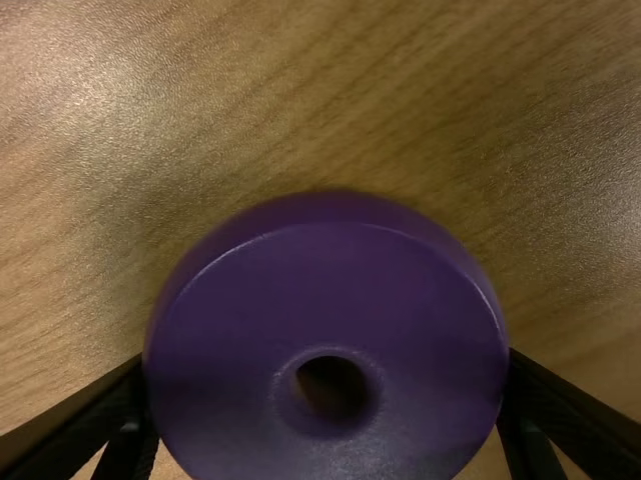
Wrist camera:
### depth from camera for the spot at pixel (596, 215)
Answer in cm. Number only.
9

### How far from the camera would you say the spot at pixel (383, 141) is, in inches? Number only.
3

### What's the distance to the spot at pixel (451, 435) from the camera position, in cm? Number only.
8

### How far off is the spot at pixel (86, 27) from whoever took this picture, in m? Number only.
0.07

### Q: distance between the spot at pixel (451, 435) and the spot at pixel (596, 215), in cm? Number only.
6

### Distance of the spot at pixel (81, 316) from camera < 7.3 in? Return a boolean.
True

